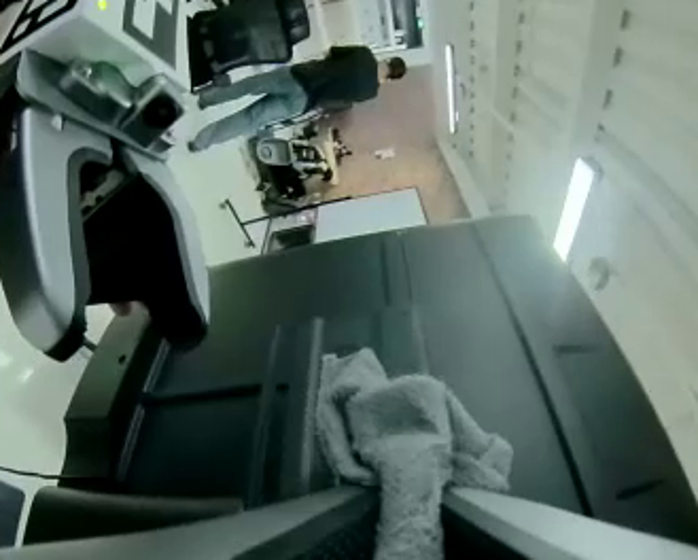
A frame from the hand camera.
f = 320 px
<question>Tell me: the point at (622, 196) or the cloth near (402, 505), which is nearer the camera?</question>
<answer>the cloth near (402, 505)</answer>
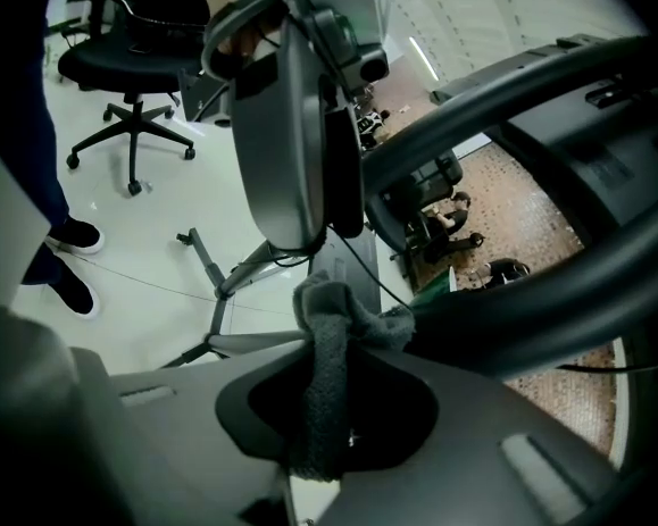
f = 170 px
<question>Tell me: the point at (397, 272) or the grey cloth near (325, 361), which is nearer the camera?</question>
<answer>the grey cloth near (325, 361)</answer>
